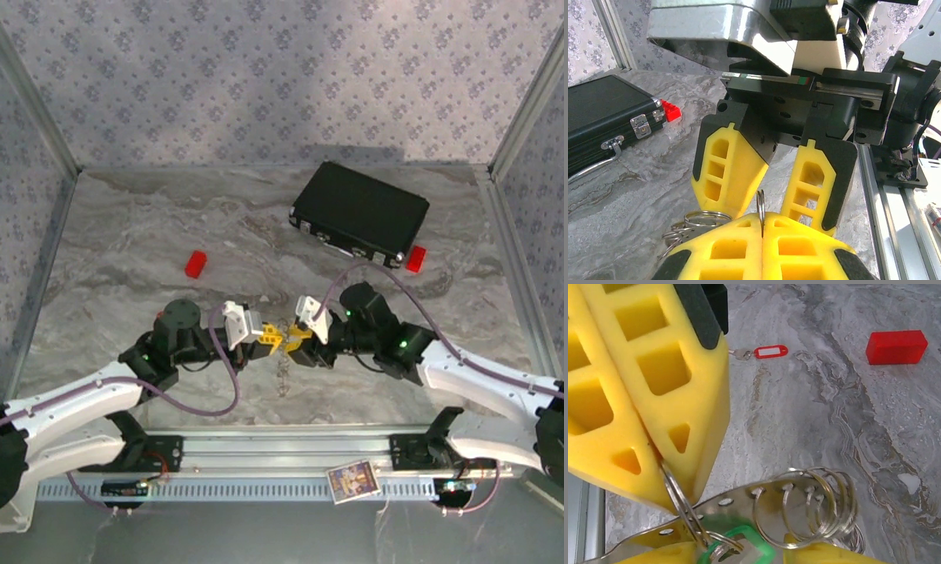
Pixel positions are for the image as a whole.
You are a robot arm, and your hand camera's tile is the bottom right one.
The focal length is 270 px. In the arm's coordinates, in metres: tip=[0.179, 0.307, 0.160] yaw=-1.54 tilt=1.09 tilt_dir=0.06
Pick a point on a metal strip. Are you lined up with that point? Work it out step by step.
Metal strip: at (740, 501)
Spot straight below the gripper: (743, 548)
Offset right in the image ≈ 0.000 m
Offset up in the image ≈ 0.012 m
Image right, in the arm's axes = (cos(yaw), sin(yaw)) = (cos(-1.54), sin(-1.54)) = (0.031, -1.000)
Image up, in the arm's axes = (-sin(yaw), cos(yaw)) = (1.000, 0.031)
Move = offset right × image right + offset up × image up = 0.000 × (0.031, -1.000) + 0.012 × (1.000, 0.031) = (0.012, 0.000) m
Target = tip + move = (0.179, 0.307) + (0.012, 0.000) = (0.191, 0.307) m
Distance to move = √(0.012² + 0.000²) = 0.012 m
Lined up (within 0.02 m)? 0.012 < 0.02, so yes
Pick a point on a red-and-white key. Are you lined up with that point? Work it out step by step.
Red-and-white key: at (770, 351)
Spot straight below the gripper: (743, 548)
Offset right in the image ≈ 0.036 m
Offset up in the image ≈ 0.311 m
Image right, in the arm's axes = (cos(yaw), sin(yaw)) = (cos(-1.54), sin(-1.54)) = (0.031, -1.000)
Image up, in the arm's axes = (-sin(yaw), cos(yaw)) = (1.000, 0.031)
Move = offset right × image right + offset up × image up = 0.036 × (0.031, -1.000) + 0.311 × (1.000, 0.031) = (0.312, -0.026) m
Target = tip + move = (0.179, 0.307) + (0.312, -0.026) = (0.491, 0.281) m
Distance to move = √(0.312² + (-0.026)²) = 0.313 m
Lined up (within 0.02 m)? 0.313 ≥ 0.02, so no
